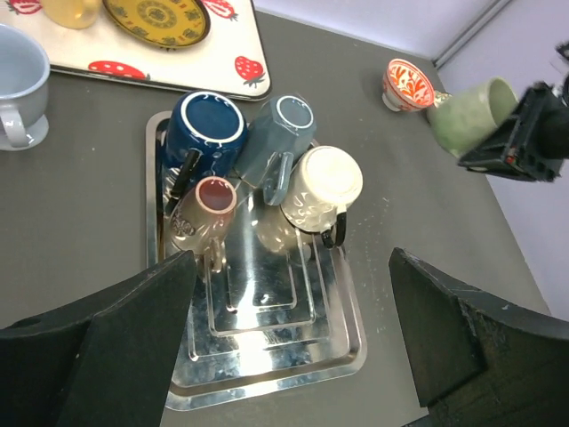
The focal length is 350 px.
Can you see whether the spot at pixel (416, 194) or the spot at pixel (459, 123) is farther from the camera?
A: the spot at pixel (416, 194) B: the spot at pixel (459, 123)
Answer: A
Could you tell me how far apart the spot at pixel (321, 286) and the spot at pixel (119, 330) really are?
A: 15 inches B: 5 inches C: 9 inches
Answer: A
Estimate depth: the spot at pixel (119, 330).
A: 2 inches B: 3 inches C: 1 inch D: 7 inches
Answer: B
